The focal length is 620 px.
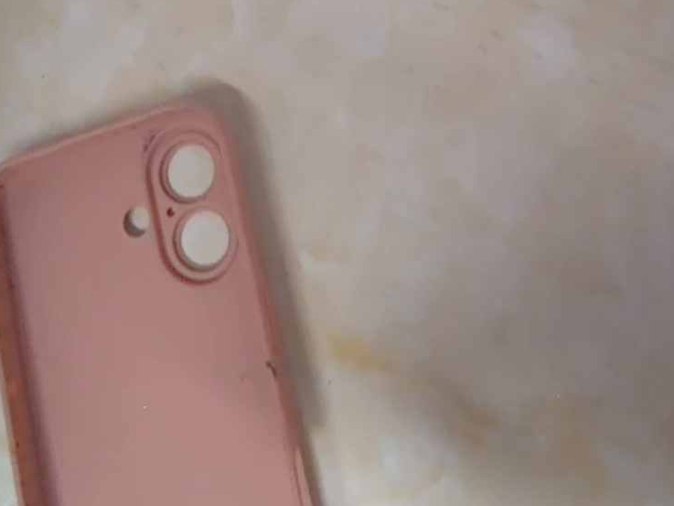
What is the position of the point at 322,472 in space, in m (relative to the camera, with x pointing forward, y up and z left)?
(0.152, -0.051, 0.004)

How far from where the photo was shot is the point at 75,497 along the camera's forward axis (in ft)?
0.523

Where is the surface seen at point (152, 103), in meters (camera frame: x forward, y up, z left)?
(0.168, 0.038, 0.052)

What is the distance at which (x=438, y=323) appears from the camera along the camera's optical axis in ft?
0.498

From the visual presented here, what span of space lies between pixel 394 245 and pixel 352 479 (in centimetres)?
5.5

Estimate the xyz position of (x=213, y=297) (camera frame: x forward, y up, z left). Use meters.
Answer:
(0.160, -0.011, 0.033)

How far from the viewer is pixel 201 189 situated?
0.164 metres

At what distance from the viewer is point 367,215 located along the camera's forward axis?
157 mm

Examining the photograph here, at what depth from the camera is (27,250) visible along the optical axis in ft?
0.551

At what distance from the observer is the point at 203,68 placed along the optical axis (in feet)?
0.549

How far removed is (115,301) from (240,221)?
0.040 metres

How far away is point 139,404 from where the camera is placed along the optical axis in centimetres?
16.0

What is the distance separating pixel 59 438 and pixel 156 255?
53 mm

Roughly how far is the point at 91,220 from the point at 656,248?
143 millimetres

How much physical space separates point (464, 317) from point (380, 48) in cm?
6.8

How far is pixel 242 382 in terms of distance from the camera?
157mm

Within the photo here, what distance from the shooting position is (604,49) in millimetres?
153
